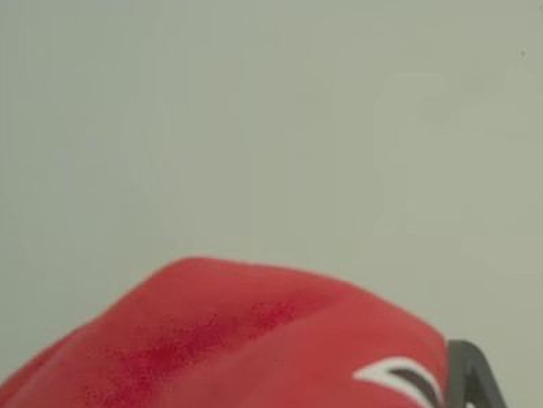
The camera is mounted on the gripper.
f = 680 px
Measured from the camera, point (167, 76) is 36.9 centimeters away.
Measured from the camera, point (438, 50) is 35.9 centimeters away.
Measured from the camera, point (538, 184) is 38.1 centimeters away.
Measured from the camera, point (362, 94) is 36.6 centimeters away.
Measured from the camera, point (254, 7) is 35.9 centimeters away.
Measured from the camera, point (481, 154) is 37.5 centimeters away.
